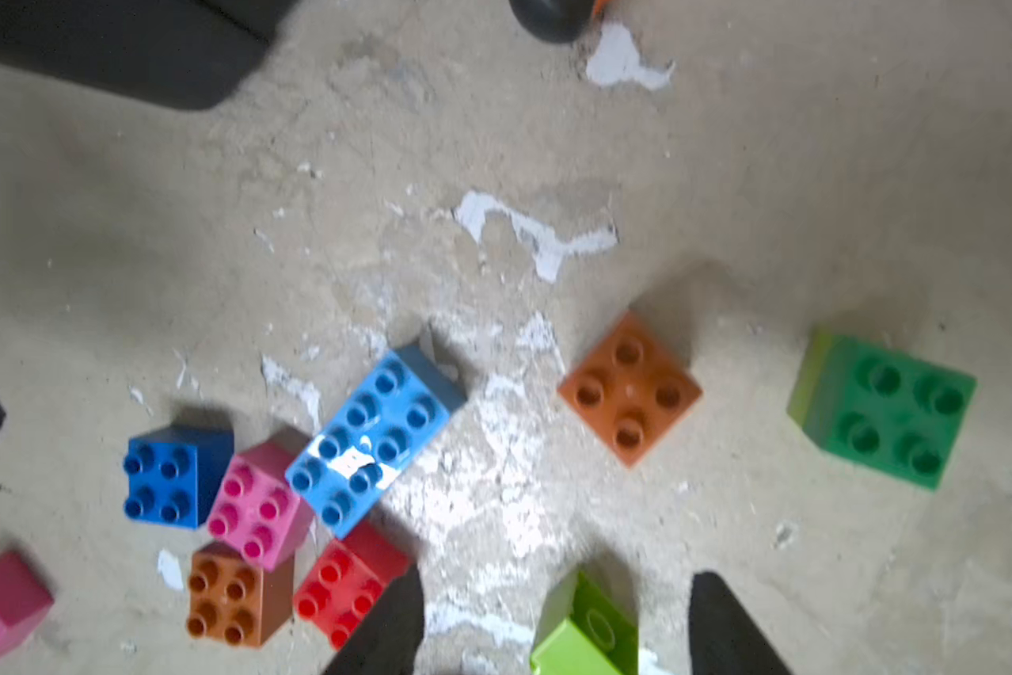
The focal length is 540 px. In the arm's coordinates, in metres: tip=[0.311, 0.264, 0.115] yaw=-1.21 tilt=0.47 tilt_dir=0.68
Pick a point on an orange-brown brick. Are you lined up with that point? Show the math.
Orange-brown brick: pixel (629, 387)
Spot straight below the gripper: (598, 440)
Error right in the image ≈ 0.012 m
Error up in the image ≈ 0.025 m
Image right, in the arm's axes = (cos(yaw), sin(yaw)) = (cos(-1.21), sin(-1.21)) = (0.353, -0.936)
Image up, in the arm's axes = (-sin(yaw), cos(yaw)) = (0.936, 0.353)
Move = error right · image right + error up · image up = 0.012 · (0.353, -0.936) + 0.025 · (0.936, 0.353) = (0.028, -0.002) m
New position = tip + move = (0.311, 0.264) + (0.028, -0.002) = (0.339, 0.262) m
Distance to move = √(0.028² + (-0.002)²) = 0.028 m
Lined up (within 0.02 m)? 0.028 ≥ 0.02, so no
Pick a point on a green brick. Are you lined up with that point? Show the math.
Green brick: pixel (884, 408)
Spot straight below the gripper: (598, 440)
Error right in the image ≈ 0.081 m
Error up in the image ≈ 0.023 m
Image right, in the arm's axes = (cos(yaw), sin(yaw)) = (cos(-1.21), sin(-1.21)) = (0.353, -0.936)
Image up, in the arm's axes = (-sin(yaw), cos(yaw)) = (0.936, 0.353)
Move = error right · image right + error up · image up = 0.081 · (0.353, -0.936) + 0.023 · (0.936, 0.353) = (0.050, -0.068) m
New position = tip + move = (0.311, 0.264) + (0.050, -0.068) = (0.361, 0.196) m
Distance to move = √(0.050² + (-0.068)²) = 0.084 m
Lined up (within 0.02 m)? 0.084 ≥ 0.02, so no
